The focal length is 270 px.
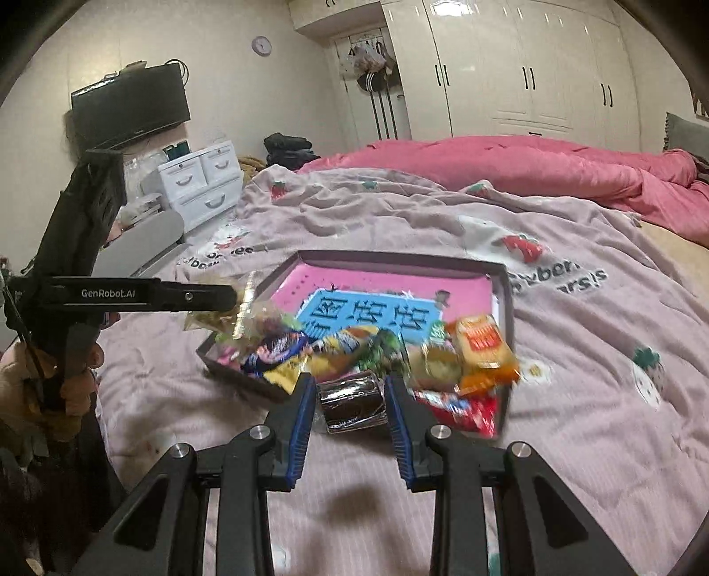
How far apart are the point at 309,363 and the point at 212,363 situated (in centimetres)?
11.9

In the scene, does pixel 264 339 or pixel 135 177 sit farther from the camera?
pixel 135 177

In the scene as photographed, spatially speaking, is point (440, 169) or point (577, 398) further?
point (440, 169)

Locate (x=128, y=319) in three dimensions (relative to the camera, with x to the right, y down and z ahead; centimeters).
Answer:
(-43.3, 1.9, 39.8)

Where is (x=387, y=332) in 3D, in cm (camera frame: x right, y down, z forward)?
(3.3, 2.1, 25.2)

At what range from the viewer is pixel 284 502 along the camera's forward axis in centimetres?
16.2

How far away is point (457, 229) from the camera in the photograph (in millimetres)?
397

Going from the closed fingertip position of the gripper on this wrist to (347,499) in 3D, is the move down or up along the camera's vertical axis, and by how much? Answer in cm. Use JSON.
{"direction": "down", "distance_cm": 9.8}

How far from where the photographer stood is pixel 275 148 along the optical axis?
1923mm

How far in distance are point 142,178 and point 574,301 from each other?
183.4 cm

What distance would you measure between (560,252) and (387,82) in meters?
3.230

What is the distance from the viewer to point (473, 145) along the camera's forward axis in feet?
2.294

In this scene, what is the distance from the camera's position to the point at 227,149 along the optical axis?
4.376 feet

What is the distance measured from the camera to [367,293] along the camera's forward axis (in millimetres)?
344

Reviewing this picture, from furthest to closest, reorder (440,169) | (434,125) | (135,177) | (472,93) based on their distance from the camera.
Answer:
(434,125) > (472,93) > (135,177) > (440,169)

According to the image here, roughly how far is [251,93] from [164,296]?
247.6cm

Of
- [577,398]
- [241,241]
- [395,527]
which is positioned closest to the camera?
[395,527]

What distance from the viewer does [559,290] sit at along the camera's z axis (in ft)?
0.817

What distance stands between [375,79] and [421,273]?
10.833 ft

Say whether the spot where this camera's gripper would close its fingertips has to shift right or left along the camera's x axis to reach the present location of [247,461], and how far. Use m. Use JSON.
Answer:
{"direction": "left", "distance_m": 0.031}

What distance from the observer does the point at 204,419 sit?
0.230 m

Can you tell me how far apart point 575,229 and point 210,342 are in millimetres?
588

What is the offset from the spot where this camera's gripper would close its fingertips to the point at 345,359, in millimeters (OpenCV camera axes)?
(-6, 7, 112)

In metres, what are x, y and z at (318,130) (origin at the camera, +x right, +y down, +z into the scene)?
(-0.357, -1.981, 2.518)

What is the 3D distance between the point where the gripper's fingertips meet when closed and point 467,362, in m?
0.103

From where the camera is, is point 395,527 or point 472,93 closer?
point 395,527

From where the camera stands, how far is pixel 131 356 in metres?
0.322
